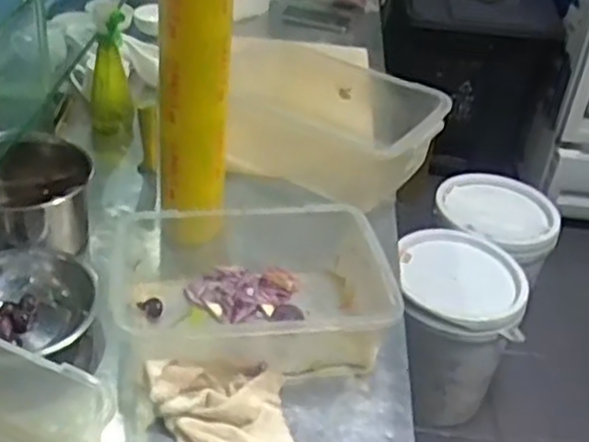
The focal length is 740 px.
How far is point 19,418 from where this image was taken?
74.7 cm

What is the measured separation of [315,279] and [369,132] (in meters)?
0.426

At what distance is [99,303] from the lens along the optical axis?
2.867 ft

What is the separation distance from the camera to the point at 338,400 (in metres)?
0.816

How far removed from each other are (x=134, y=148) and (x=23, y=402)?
0.532 metres

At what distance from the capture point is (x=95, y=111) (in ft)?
3.899

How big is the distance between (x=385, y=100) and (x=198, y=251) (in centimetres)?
45.6

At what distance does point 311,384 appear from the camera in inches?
32.50

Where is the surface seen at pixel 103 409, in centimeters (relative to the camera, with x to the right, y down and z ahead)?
(-17.5, 17.2, 67.4)

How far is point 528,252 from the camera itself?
176.4 cm

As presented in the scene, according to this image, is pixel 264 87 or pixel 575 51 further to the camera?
pixel 575 51

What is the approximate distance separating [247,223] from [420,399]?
918 millimetres

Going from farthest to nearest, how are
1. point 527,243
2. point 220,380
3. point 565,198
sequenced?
point 565,198 → point 527,243 → point 220,380

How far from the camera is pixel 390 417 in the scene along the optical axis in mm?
809

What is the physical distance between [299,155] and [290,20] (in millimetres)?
683

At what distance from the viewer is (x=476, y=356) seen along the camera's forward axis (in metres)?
1.632

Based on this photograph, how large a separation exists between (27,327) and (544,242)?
1296 mm

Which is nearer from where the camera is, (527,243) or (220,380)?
(220,380)

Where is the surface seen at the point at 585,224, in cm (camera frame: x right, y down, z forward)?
(86.0, 0.8, 226.1)

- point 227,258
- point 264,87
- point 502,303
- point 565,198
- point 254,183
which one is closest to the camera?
point 227,258

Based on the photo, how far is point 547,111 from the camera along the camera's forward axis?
8.106 ft

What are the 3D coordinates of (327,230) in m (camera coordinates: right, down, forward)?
(0.041, 0.011, 0.940)

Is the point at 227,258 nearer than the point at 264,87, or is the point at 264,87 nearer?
the point at 227,258
